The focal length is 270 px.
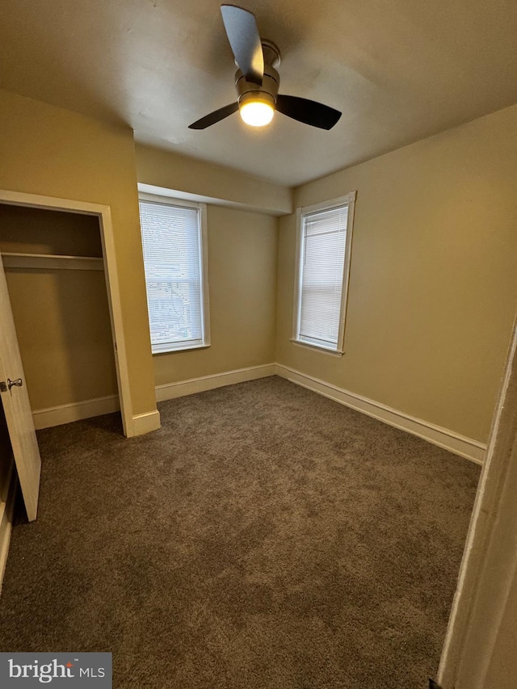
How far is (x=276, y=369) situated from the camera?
4316 millimetres

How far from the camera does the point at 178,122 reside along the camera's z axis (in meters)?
2.13

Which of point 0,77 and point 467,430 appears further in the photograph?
point 467,430

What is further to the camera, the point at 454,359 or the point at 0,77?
the point at 454,359

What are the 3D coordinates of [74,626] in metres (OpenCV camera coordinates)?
(-0.78, 1.19, 1.16)

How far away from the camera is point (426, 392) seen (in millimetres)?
2549

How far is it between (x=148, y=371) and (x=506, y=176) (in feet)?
10.6

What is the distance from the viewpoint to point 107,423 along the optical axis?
281cm

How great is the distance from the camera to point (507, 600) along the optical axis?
0.40m

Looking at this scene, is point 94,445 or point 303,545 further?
point 94,445

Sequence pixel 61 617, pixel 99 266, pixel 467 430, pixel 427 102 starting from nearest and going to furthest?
1. pixel 61 617
2. pixel 427 102
3. pixel 467 430
4. pixel 99 266

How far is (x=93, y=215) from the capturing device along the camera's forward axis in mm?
2186

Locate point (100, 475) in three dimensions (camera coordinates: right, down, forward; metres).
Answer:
(-1.19, 0.99, 2.06)

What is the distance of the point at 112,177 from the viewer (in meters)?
2.20

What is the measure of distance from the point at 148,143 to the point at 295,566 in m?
3.38

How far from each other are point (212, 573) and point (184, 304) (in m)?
2.68

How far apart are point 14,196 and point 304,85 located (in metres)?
2.08

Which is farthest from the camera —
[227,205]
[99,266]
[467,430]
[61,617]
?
[227,205]

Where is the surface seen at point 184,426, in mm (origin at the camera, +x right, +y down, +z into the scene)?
(-750, 828, 2779)

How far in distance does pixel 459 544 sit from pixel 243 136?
3.23 metres

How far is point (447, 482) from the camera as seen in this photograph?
203 centimetres

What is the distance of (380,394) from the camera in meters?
2.93

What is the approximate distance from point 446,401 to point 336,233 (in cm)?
208
